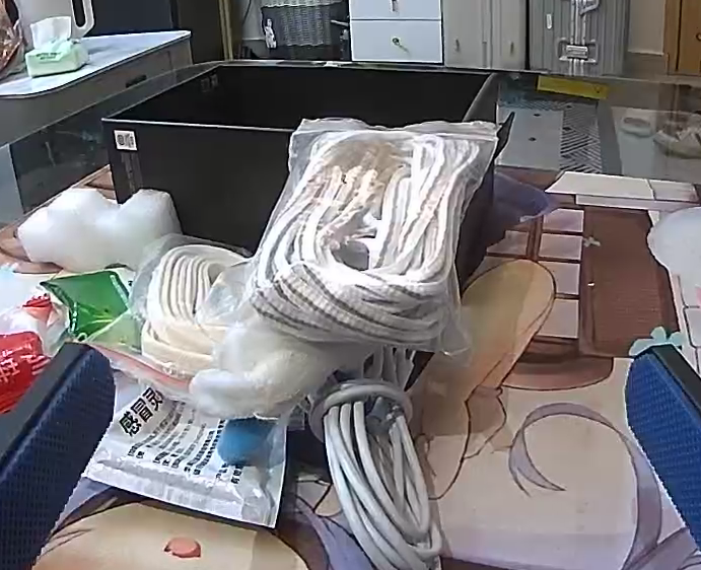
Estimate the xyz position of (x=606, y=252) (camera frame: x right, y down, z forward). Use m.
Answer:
(0.129, -0.014, 0.298)

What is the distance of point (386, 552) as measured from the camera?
143 millimetres

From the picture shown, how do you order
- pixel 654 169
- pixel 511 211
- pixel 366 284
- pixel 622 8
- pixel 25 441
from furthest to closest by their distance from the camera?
pixel 622 8
pixel 654 169
pixel 511 211
pixel 366 284
pixel 25 441

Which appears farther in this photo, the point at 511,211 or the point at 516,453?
the point at 511,211

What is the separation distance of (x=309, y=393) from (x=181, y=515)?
0.060 metres

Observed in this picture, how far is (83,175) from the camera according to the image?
1.445 ft

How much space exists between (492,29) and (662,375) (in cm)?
210.6

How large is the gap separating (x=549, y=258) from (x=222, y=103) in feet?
0.725

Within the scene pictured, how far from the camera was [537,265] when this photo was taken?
0.292 m

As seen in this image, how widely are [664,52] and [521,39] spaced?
0.761 meters

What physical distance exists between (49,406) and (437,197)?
0.126 m

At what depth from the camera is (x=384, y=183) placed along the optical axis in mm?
190

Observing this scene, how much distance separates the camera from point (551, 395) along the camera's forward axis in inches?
8.52

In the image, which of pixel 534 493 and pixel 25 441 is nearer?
pixel 25 441

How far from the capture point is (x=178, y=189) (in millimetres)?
288

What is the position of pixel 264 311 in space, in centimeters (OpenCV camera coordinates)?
(-2.3, 0.7, 16.4)

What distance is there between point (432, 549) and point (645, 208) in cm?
26.4

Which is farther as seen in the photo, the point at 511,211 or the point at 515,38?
the point at 515,38

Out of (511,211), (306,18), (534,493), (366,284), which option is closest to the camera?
(366,284)

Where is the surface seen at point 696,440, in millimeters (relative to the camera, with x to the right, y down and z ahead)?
(51, 26, 82)

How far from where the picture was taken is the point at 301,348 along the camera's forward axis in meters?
0.165

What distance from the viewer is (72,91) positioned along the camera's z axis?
3.749 feet

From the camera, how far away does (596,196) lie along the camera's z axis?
353 mm
